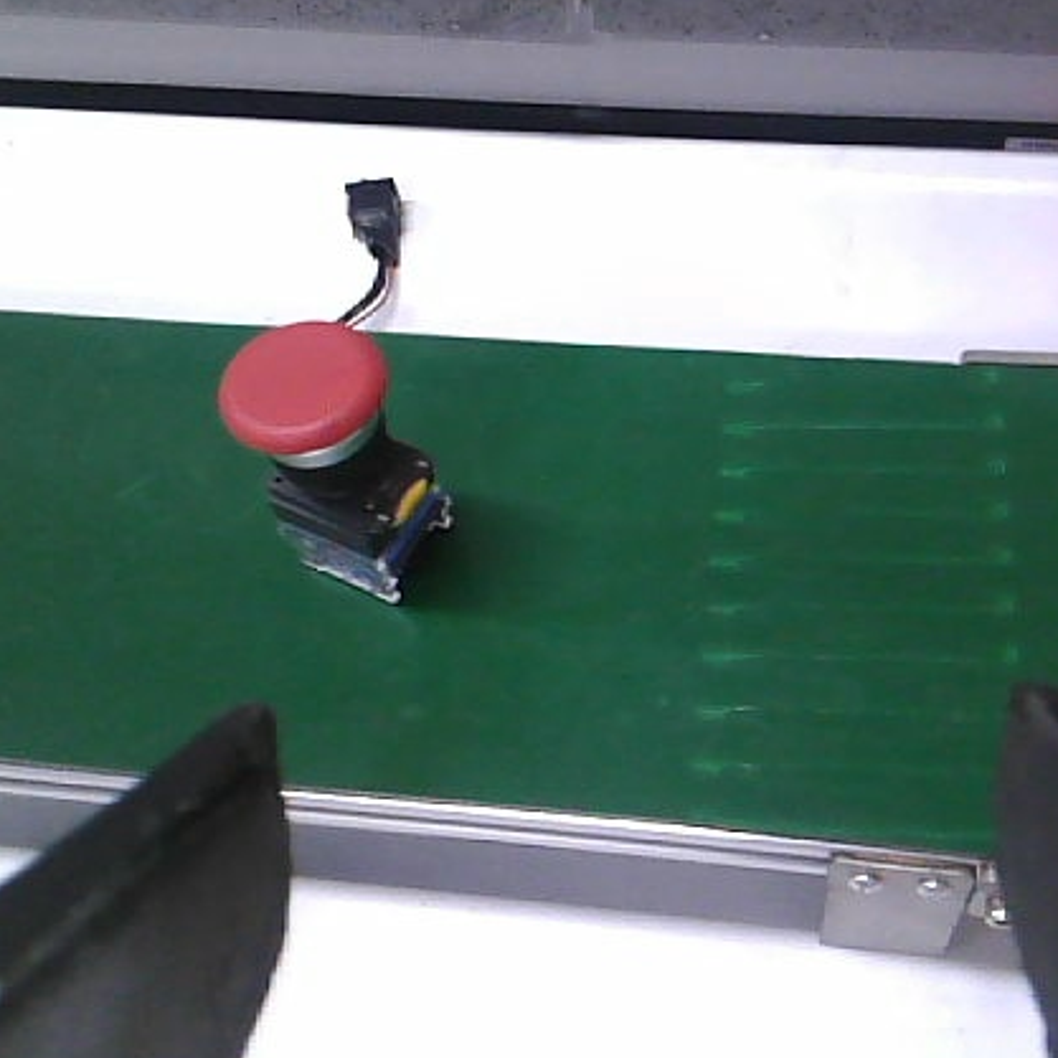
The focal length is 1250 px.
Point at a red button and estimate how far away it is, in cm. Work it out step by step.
Pixel: (305, 384)
Edges: (222, 408), (384, 367)
Size in the image = √((384 - 222)² + (408 - 367)²) = 167 px
True size ≈ 3.8 cm
Distance from the camera = focal length · true size / size in the image = 1250 · 3.8 / 167 = 28.4 cm
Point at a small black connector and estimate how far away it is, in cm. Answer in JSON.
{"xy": [374, 199], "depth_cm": 51.0}
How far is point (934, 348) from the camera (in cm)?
46.1
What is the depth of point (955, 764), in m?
0.300
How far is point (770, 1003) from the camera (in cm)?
33.6
